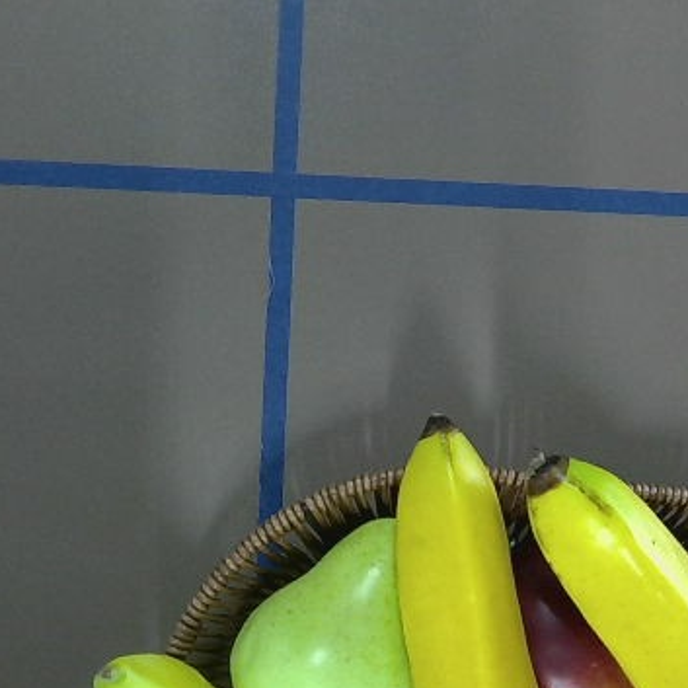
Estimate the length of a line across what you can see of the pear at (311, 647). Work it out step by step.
Real span ≈ 6.3 cm
Edge pixels: (230, 657), (402, 636)
Apparent span = √((402 − 230)² + (657 − 636)²) = 173 px
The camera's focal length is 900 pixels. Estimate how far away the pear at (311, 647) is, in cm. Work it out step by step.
Depth = focal length × real span ÷ apparent span = 900 × 6.3 ÷ 173 = 32.8 cm
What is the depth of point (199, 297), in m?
0.377
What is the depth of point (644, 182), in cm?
38.6
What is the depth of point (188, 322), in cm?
37.7
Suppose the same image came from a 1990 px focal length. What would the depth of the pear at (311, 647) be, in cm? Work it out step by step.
Depth = focal length × real span ÷ apparent span = 1990 × 6.3 ÷ 173 = 72.5 cm
